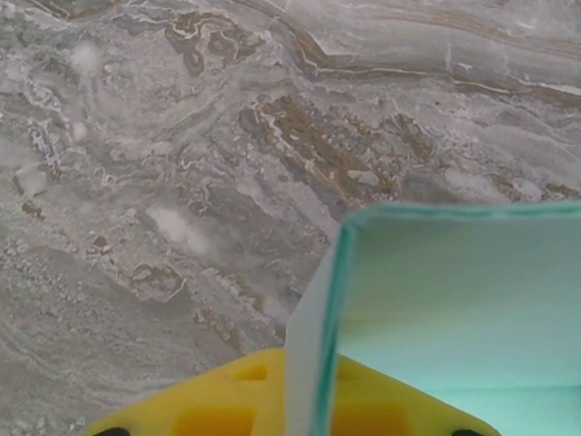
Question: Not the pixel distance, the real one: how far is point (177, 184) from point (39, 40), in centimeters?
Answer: approx 11.4 cm

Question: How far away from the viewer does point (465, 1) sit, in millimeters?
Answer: That's 342 mm.

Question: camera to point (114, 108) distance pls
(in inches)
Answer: That's 9.9 in.

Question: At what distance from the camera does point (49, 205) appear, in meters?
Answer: I'd estimate 0.223 m.

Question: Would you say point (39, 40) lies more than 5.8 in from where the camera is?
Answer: Yes.

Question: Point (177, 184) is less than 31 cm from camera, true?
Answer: Yes.

